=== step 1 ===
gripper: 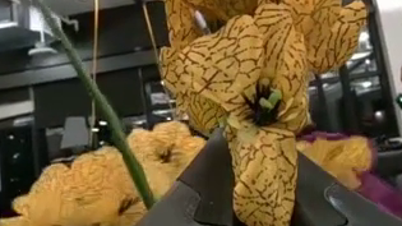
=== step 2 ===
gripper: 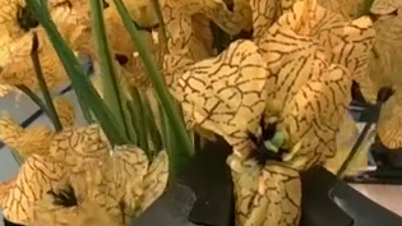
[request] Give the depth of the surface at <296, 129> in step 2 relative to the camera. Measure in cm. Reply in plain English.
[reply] In camera coordinates, the surface at <296, 129> in step 2 has a depth of 8 centimeters.
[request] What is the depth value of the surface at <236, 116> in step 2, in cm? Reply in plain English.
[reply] The depth at the surface at <236, 116> in step 2 is 8 centimeters.
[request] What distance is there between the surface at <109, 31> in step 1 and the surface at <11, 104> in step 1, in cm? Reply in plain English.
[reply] The distance of the surface at <109, 31> in step 1 from the surface at <11, 104> in step 1 is about 143 centimeters.
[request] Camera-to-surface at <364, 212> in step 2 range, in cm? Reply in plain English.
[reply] The surface at <364, 212> in step 2 sits 6 centimeters from the camera.
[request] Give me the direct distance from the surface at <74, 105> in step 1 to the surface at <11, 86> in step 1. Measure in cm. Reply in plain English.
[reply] A straight line from the surface at <74, 105> in step 1 to the surface at <11, 86> in step 1 would be 79 centimeters long.
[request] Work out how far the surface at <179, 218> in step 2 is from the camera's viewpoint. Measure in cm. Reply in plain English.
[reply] Seen from the camera, the surface at <179, 218> in step 2 lies at a depth of 6 centimeters.
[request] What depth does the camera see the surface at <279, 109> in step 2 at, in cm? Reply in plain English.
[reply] The surface at <279, 109> in step 2 sits 8 centimeters from the camera.
